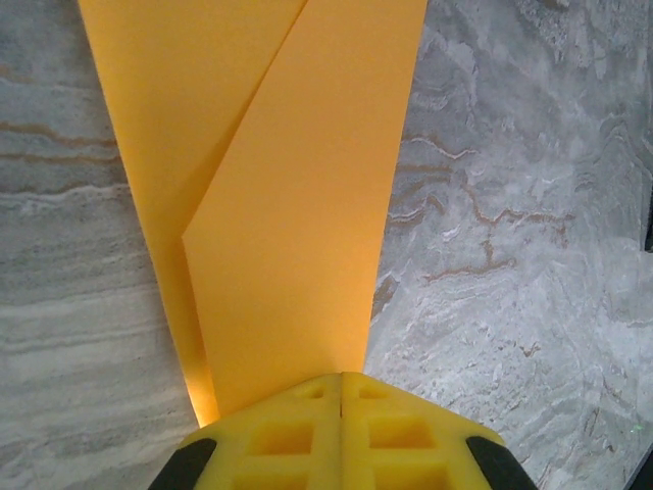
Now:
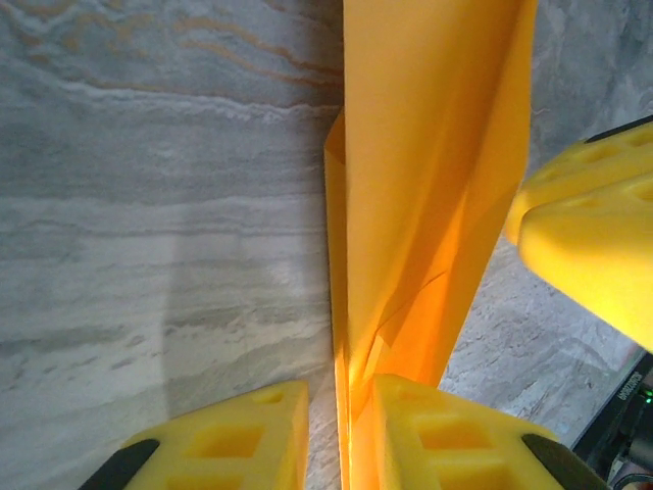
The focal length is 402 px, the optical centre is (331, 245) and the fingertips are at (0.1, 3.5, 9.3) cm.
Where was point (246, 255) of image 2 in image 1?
[19, 377]
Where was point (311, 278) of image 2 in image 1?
[138, 391]
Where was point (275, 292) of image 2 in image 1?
[79, 414]
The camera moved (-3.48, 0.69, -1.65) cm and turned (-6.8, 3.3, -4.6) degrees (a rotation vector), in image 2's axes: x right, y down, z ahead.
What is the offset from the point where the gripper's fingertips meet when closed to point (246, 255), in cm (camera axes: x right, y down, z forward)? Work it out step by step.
In image 1: (19, 377)
Lens distortion: small
Corrected for the turn = (19, 377) rotated by (6.8, -3.3, 4.6) degrees = (-18, 304)
Parallax in x = -18 − 246 = -264 px
Pixels from centre = -18 − 331 = -349 px
Depth = (focal length × move right − pixels from centre × move ahead) / parallax = (402 × (-3.48) − (-349) × (-1.65)) / (-264) = (-1398.96 − 575.85) / (-264) = -1974.81 / (-264) = 7.5 cm
Right of the camera = (x − centre x) × depth / focal length = (246 − 331) × 7.5 / 402 = -1.6 cm
Down from the camera = (y − centre y) × depth / focal length = (255 − 245) × 7.5 / 402 = 0.2 cm
Offset = (right, down, depth) − fingertips = (-1.6, 0.2, 7.5) − (0.1, 3.5, 9.3) = (-1.7, -3.3, -1.8) cm
Would the fingertips close on that exact spot? no
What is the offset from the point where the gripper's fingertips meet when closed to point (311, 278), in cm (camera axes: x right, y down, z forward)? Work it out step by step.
In image 1: (138, 391)
Lens distortion: small
Corrected for the turn = (138, 391) rotated by (6.8, -3.3, 4.6) degrees = (106, 326)
Parallax in x = 106 − 311 = -205 px
Pixels from centre = 106 − 331 = -225 px
Depth = (focal length × move right − pixels from centre × move ahead) / parallax = (402 × (-3.48) − (-225) × (-1.65)) / (-205) = (-1398.96 − 371.25) / (-205) = -1770.21 / (-205) = 8.6 cm
Right of the camera = (x − centre x) × depth / focal length = (311 − 331) × 8.6 / 402 = -0.4 cm
Down from the camera = (y − centre y) × depth / focal length = (278 − 245) × 8.6 / 402 = 0.7 cm
Offset = (right, down, depth) − fingertips = (-0.4, 0.7, 8.6) − (0.1, 3.5, 9.3) = (-0.5, -2.8, -0.7) cm
Would the fingertips close on that exact spot? no
